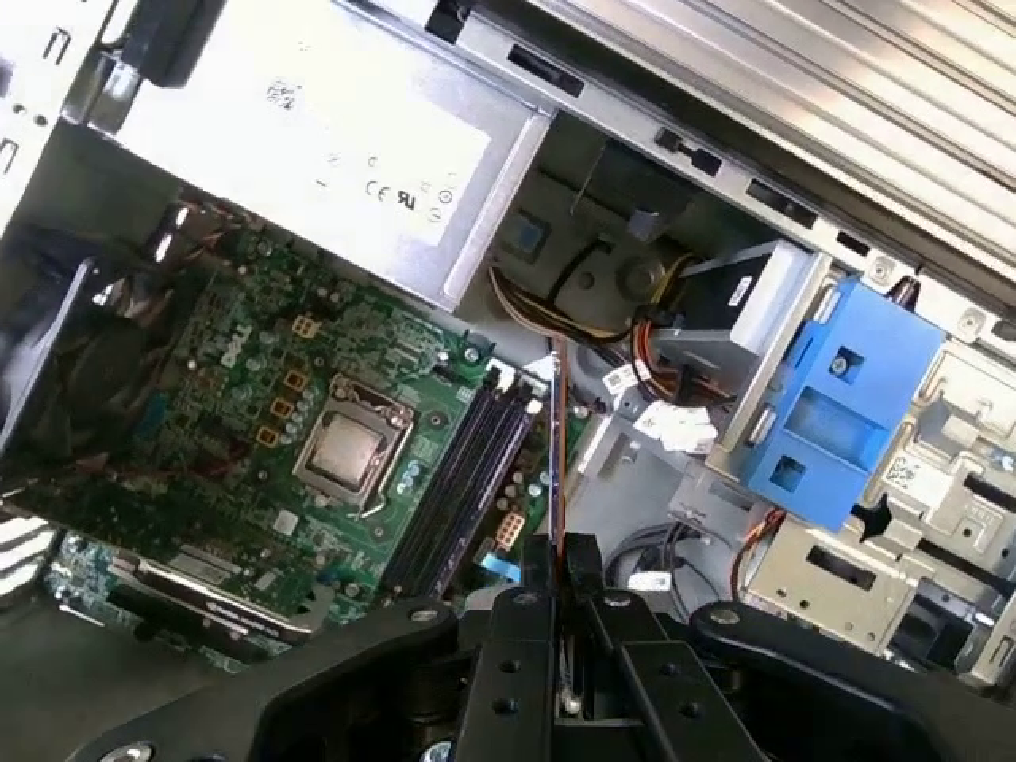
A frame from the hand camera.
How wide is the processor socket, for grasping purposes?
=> roughly 49mm
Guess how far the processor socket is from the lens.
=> roughly 362mm
